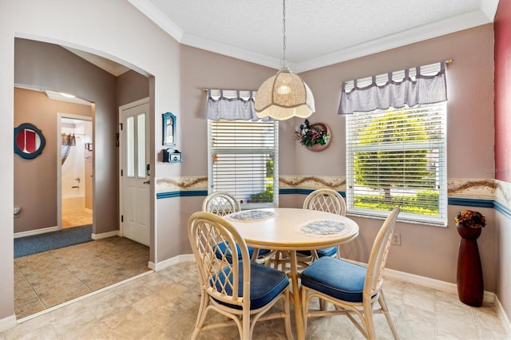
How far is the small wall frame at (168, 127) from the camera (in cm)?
287.7
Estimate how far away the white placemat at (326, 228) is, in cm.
173.3
